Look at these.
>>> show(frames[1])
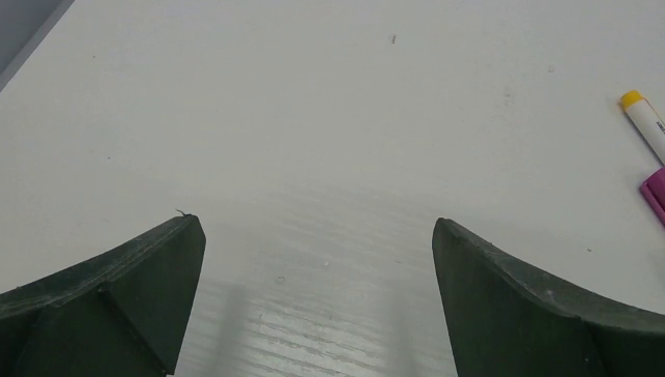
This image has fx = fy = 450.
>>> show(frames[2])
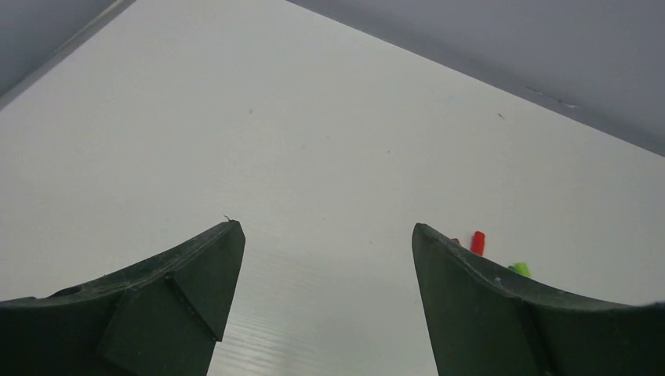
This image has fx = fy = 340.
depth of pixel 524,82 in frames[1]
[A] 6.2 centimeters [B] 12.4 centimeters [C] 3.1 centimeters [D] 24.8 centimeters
D
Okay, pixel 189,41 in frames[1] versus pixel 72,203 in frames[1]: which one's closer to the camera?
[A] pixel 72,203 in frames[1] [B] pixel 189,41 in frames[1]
A
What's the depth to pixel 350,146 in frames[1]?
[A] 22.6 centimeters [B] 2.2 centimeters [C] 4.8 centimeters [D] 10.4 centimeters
A
